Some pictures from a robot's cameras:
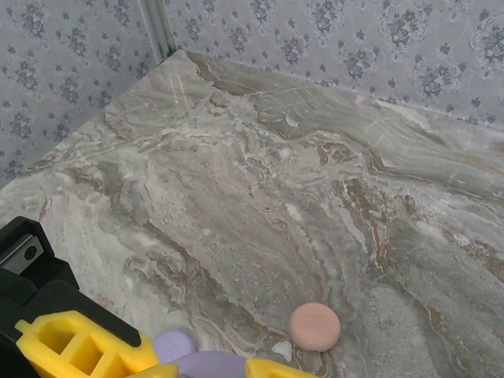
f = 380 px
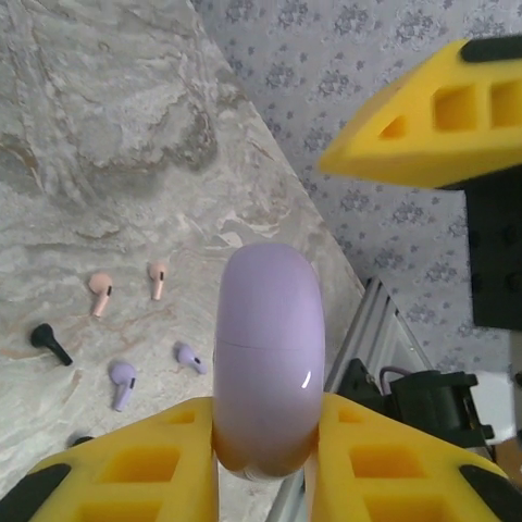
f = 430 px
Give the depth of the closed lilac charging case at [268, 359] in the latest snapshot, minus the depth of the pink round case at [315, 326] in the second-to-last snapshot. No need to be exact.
-31 centimeters
